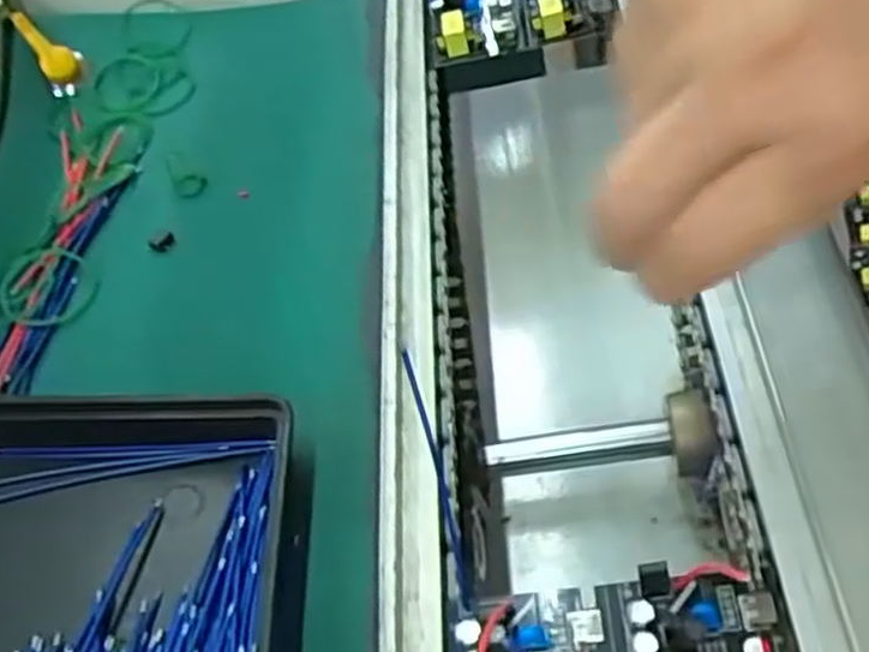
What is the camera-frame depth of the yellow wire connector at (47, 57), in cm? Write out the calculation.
Edge pixels: (18, 10), (69, 96)
True size across the view ≈ 4.9 cm
Size in the image = √((69 − 18)² + (96 − 10)²) = 100 px
Focal length ≈ 870 px
Depth = focal length × true size ÷ size in the image = 870 × 4.9 ÷ 100 = 42.6 cm
